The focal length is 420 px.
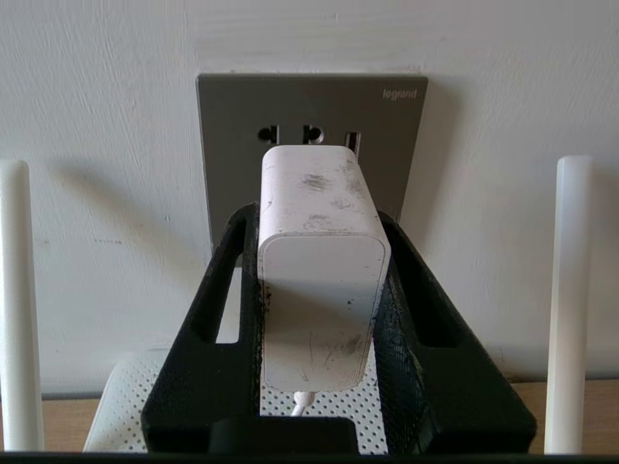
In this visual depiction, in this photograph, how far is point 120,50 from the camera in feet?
0.497

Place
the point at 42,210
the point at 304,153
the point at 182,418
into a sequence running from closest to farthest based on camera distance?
the point at 182,418, the point at 304,153, the point at 42,210

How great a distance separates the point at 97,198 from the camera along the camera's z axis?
0.179 meters

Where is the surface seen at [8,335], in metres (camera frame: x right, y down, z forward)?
(-0.118, 0.041, 0.156)

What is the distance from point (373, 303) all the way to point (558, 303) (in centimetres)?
12.1

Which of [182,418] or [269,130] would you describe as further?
[269,130]

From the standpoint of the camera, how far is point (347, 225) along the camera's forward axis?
94 millimetres

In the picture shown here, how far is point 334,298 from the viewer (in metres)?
0.100

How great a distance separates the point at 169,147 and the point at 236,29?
53 mm

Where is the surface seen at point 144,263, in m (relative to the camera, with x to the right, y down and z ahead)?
(-0.080, 0.015, 0.198)

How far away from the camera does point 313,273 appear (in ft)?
0.315

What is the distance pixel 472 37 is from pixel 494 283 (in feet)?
0.407

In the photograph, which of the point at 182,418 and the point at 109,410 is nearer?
the point at 182,418

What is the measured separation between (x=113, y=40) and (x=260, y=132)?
2.47 inches

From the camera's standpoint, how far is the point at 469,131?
184 mm

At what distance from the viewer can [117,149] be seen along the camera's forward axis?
16.9 cm

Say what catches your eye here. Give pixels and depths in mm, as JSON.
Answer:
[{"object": "wall socket", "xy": [308, 110], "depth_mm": 163}, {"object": "adapter", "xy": [322, 270], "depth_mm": 96}]

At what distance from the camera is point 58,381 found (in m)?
0.232
